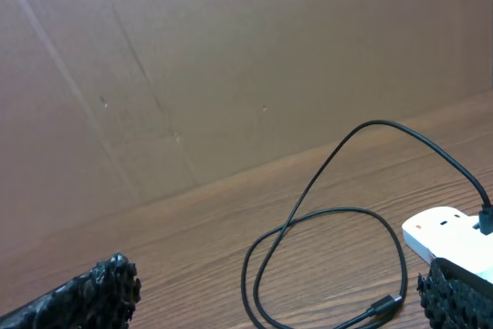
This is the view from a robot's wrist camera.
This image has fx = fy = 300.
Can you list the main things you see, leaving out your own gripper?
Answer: Black cable, white device, wooden surface, plain wall or panel
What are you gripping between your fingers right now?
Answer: Nothing
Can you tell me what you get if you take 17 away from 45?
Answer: 28
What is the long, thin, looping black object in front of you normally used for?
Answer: Carrying power or data
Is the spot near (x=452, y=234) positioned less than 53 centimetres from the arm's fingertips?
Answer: yes
